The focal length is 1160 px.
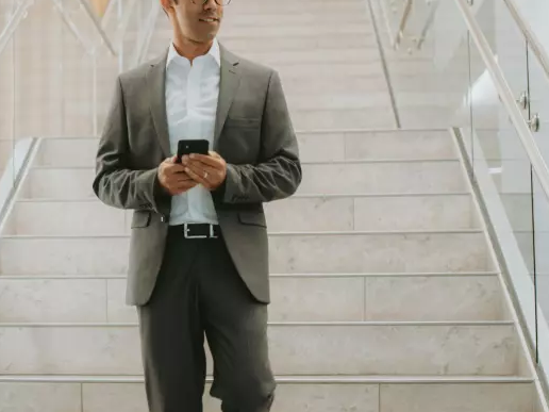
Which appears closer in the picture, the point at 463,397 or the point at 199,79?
the point at 199,79

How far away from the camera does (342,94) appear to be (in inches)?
357

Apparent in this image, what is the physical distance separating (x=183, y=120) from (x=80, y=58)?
400 cm

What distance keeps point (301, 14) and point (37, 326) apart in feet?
30.4

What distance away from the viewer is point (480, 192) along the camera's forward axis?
5.43 m

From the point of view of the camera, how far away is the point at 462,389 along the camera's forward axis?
4.01 m

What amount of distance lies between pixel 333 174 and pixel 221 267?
2.81 meters

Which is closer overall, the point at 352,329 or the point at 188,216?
the point at 188,216

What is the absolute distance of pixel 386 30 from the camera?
9.66 m

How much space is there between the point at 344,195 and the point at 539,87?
1.56m

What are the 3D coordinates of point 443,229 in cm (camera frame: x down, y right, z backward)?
(10, 75, -537)

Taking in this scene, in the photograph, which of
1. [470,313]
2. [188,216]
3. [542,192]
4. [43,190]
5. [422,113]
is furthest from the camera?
[422,113]

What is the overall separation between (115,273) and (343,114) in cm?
356

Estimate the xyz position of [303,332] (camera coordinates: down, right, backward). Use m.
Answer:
(0.47, 0.11, -4.37)

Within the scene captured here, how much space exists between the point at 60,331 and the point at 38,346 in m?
0.10

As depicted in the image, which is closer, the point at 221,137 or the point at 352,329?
the point at 221,137

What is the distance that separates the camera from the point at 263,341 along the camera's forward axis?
10.4 ft

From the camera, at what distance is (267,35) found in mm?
12068

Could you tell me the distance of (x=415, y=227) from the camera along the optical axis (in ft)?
17.7

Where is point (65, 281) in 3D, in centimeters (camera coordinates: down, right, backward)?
(31, -85, -470)

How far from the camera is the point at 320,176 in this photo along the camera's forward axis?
584 centimetres

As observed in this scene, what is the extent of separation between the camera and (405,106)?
308 inches

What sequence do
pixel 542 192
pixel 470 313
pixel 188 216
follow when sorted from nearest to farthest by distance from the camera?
pixel 188 216 < pixel 542 192 < pixel 470 313
